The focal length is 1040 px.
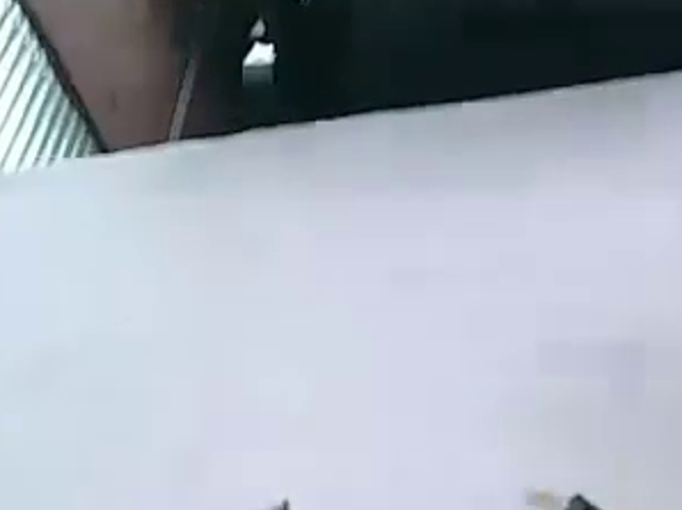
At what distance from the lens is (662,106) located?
1.416 ft

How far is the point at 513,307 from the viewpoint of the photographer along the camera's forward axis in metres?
0.377

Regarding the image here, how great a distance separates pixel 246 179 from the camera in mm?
445

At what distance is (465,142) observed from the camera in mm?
437

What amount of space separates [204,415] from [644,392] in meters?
0.151

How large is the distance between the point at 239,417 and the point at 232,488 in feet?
0.093

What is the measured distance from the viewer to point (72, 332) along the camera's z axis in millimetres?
404

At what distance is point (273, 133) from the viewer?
0.461 metres

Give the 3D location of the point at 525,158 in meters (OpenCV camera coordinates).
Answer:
(0.074, -0.039, 0.425)

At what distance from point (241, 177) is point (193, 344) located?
0.088 m

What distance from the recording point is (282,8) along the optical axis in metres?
0.684

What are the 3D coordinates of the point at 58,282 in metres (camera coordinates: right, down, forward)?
(-0.115, 0.011, 0.422)

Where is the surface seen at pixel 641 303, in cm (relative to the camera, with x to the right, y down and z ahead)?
(10.6, 1.7, 36.9)

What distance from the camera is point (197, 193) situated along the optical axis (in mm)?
444

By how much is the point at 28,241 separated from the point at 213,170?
0.084 meters

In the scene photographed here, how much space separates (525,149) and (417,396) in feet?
0.411

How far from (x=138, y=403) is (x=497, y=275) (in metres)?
0.141

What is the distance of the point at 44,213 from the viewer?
1.479 feet
